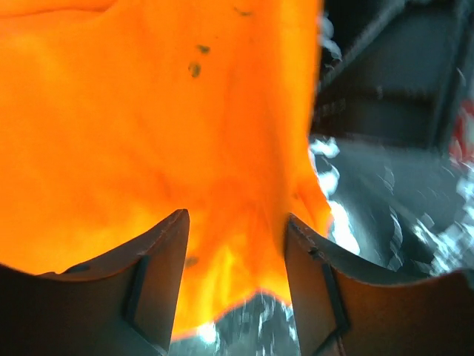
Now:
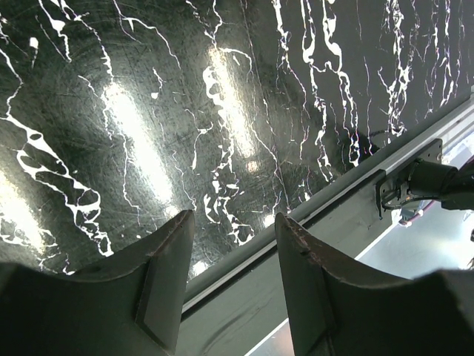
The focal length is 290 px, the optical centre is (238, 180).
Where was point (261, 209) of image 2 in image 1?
out of view
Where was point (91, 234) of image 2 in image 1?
out of view
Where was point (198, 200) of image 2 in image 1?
out of view
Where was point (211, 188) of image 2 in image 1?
out of view
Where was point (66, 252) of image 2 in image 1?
out of view
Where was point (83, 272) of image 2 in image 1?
on the gripper
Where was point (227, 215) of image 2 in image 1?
out of view
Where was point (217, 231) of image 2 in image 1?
out of view
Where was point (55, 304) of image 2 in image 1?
on the gripper
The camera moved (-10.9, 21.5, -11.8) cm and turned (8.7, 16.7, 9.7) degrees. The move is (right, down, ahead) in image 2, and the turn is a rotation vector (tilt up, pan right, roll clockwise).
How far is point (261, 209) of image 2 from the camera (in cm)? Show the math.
Same point in image 1: out of view, so can't triangulate
Depth ≈ 35.6 cm
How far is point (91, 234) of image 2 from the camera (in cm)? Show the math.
Same point in image 1: out of view, so can't triangulate
Depth ≈ 25.5 cm
